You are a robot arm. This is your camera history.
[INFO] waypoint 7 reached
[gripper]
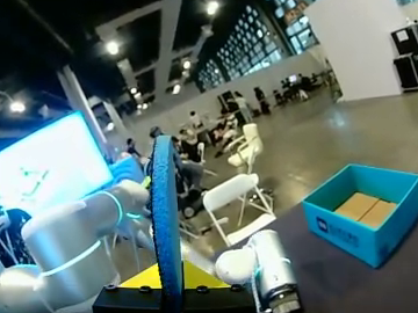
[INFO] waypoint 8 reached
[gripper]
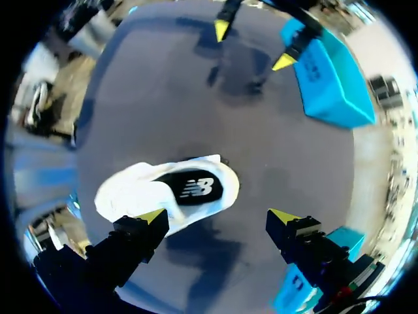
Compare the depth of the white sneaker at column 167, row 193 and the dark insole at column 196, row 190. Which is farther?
The dark insole.

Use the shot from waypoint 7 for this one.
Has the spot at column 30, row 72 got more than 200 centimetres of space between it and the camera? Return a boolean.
True

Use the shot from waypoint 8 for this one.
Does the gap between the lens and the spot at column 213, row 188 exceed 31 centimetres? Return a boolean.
False

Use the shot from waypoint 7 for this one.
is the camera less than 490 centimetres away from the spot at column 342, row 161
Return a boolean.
True

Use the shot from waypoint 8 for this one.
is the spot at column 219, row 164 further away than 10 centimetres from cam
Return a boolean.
True

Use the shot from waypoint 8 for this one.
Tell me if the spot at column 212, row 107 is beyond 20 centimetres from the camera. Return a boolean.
True

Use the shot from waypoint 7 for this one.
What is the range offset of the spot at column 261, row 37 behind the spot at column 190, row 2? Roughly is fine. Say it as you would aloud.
One hundred thirty-one centimetres.

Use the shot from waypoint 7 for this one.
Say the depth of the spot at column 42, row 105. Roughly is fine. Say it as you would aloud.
Five hundred forty-four centimetres.

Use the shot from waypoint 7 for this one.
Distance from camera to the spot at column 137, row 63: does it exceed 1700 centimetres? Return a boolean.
False

